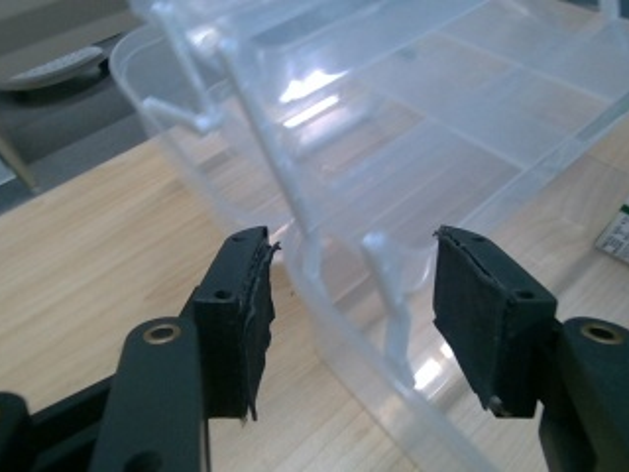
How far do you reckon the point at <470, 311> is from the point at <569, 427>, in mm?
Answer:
around 26 millimeters
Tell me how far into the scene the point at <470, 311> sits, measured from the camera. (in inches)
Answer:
around 3.3 inches
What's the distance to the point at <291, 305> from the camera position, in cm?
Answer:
around 31.5 centimeters
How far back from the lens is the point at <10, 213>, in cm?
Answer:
around 39.8 centimeters
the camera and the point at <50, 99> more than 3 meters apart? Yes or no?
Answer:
no
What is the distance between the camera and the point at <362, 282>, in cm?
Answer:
around 32.0 centimeters
